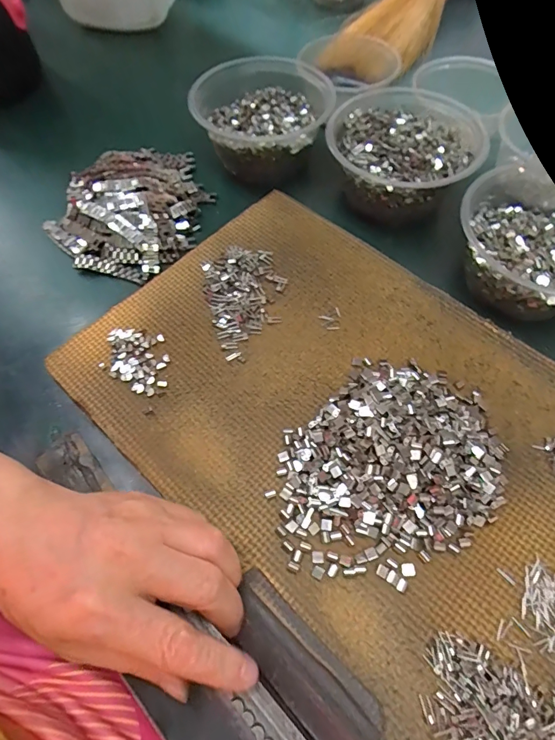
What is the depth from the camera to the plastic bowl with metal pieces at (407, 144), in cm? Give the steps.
Edge pixels: (328, 149), (489, 149)
Physical span parallel to the image plane ≈ 15.0 cm
Span in pixels = 489 - 328 = 161 px
Focal length ≈ 420 px
Depth = focal length × physical span / span in pixels = 420 × 15.0 / 161 = 39.1 cm
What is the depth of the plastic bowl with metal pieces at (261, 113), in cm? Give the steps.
Edge pixels: (187, 104), (335, 104)
Physical span parallel to the image plane ≈ 14.8 cm
Span in pixels = 335 - 187 = 148 px
Depth = focal length × physical span / span in pixels = 420 × 14.8 / 148 = 42.0 cm
